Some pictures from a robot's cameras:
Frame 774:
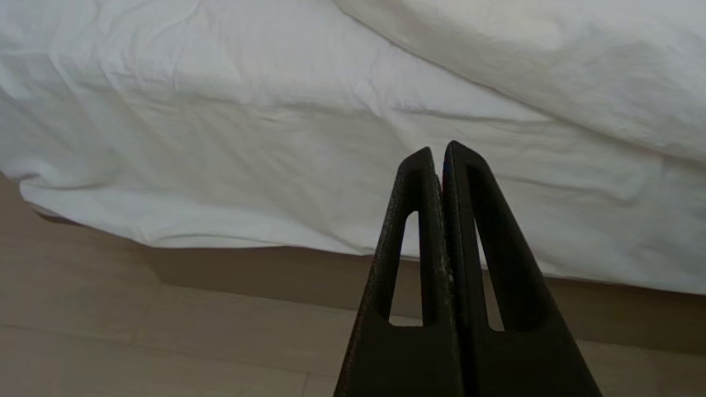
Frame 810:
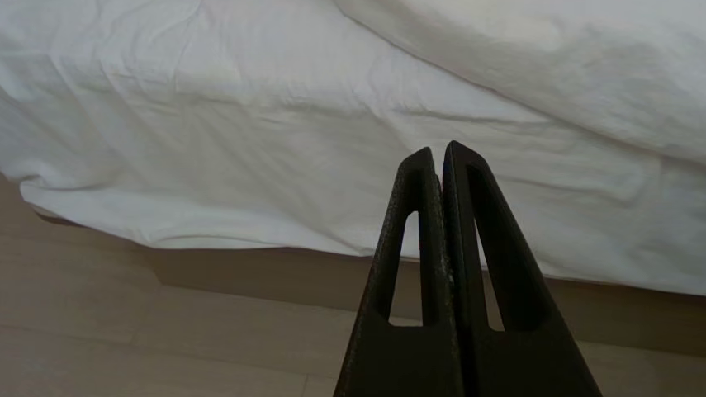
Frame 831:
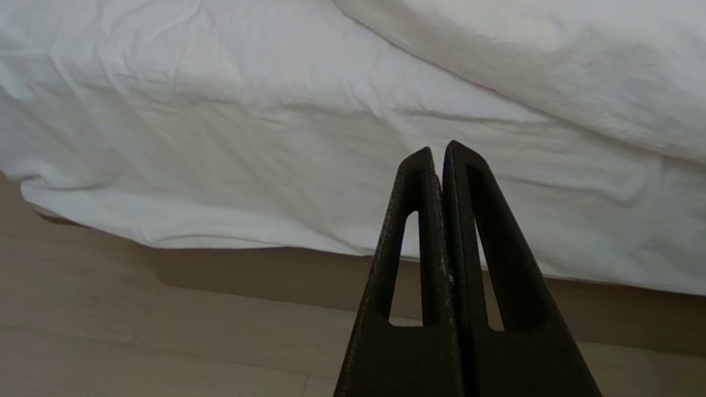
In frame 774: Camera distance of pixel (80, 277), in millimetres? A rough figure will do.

1111 mm

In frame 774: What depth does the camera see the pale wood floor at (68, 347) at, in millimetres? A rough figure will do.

1016 mm

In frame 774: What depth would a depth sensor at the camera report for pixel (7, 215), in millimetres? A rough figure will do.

1236 mm

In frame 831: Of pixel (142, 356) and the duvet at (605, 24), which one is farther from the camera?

pixel (142, 356)

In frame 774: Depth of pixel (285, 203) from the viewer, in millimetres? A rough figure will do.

692 mm

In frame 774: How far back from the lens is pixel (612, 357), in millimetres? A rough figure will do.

883 mm

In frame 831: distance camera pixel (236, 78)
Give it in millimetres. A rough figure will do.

603 mm

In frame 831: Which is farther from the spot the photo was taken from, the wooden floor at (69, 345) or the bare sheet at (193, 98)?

the wooden floor

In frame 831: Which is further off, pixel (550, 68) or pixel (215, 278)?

pixel (215, 278)

